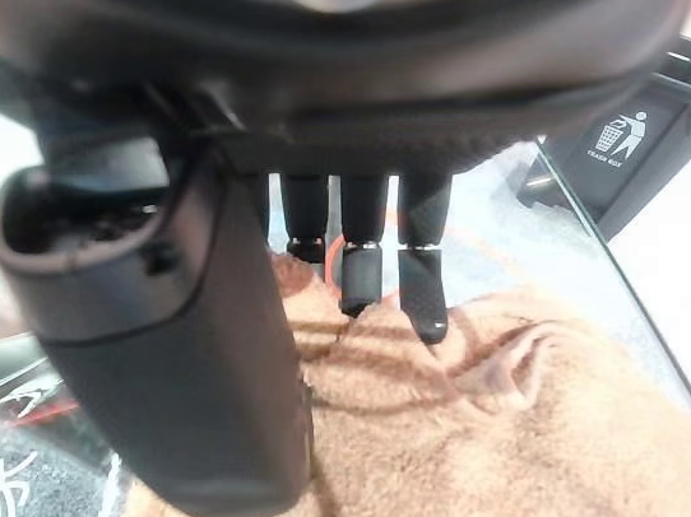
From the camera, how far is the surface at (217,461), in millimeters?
Somewhere near 76 millimeters.
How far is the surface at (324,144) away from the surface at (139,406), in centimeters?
approx 5.1 centimeters
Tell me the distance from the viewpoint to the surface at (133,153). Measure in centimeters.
The camera is 5.1 centimeters from the surface at (133,153).
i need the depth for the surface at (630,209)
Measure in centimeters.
It's about 87.6 centimeters away.
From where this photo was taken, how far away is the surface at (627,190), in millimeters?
About 843 millimeters.
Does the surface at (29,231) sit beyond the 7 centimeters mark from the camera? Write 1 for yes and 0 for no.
0
